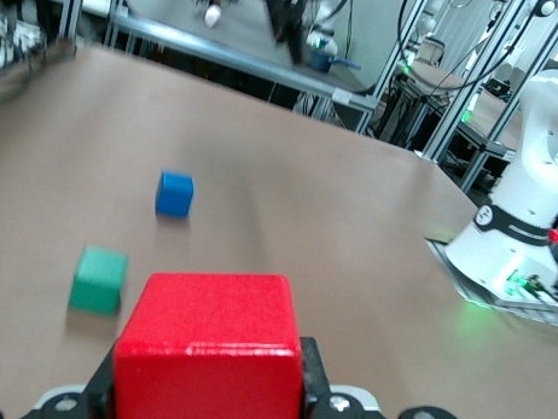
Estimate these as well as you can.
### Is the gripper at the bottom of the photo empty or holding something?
Holding something

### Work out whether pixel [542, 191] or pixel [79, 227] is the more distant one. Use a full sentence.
Comparing pixel [79, 227] and pixel [542, 191], the more distant object is pixel [542, 191].

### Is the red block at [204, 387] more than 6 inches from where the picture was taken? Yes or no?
No.

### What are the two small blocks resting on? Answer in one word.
Table

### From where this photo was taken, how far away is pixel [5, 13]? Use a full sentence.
The depth of pixel [5, 13] is 48.1 inches.

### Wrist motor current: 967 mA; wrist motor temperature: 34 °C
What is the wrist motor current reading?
The wrist motor current is 967 mA.

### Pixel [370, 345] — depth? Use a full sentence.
The camera is separated from pixel [370, 345] by 25.8 inches.

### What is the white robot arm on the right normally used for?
It is used to pick up, move and handle objects automatically.

